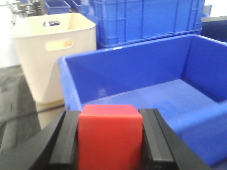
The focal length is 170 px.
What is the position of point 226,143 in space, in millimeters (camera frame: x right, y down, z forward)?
(221, 124, 332)

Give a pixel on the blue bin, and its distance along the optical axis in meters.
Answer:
(71, 88), 0.341 meters

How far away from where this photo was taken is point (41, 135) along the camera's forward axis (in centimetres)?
8.2

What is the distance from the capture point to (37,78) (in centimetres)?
54.0

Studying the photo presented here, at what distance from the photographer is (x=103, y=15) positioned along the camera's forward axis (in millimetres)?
550

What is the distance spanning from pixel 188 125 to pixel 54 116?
15.60 inches

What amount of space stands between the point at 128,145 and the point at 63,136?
3.3 cm

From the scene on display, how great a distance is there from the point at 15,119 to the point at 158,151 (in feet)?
1.836

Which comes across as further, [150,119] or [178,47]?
[178,47]

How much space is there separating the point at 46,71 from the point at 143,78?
32.2cm

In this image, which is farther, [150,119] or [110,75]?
[110,75]

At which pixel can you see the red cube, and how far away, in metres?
(110, 136), 0.090 metres

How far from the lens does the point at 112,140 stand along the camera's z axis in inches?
3.56

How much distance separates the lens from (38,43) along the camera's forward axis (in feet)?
1.606

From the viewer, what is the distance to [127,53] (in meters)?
0.555

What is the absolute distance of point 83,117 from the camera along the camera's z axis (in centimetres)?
9.0

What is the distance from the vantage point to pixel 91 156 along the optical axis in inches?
3.63

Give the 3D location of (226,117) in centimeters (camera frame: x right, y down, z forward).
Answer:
(19.0, 6.4, 28.7)

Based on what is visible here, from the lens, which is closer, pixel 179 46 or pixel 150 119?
pixel 150 119
